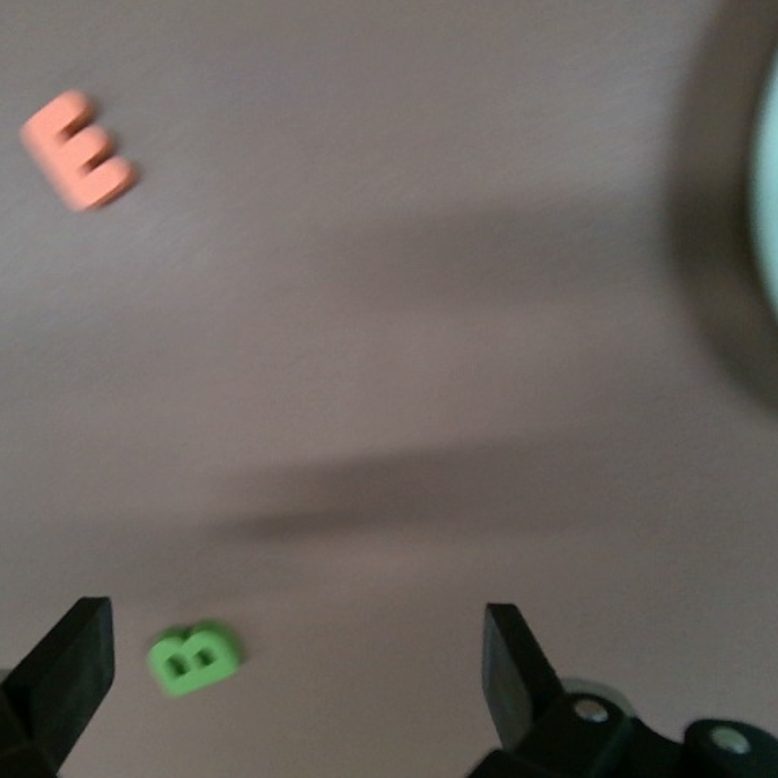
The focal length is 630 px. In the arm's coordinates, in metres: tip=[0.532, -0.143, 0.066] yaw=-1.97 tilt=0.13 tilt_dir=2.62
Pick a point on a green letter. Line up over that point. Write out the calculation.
Green letter: pixel (196, 658)
Spot straight below the gripper: (314, 518)
Gap right in the image ≈ -0.047 m
Gap up in the image ≈ -0.055 m
Image right, in the arm's axes = (cos(yaw), sin(yaw)) = (cos(-1.97), sin(-1.97)) = (-0.389, -0.921)
Image up, in the arm's axes = (-sin(yaw), cos(yaw)) = (0.921, -0.389)
Move = gap right × image right + gap up × image up = -0.047 × (-0.389, -0.921) + (-0.055) × (0.921, -0.389) = (-0.032, 0.065) m
New position = tip + move = (0.532, -0.143) + (-0.032, 0.065) = (0.500, -0.078) m
Distance to move = √((-0.032)² + 0.065²) = 0.072 m
Lined up before moving (within 0.02 m)? 0.072 ≥ 0.02, so no
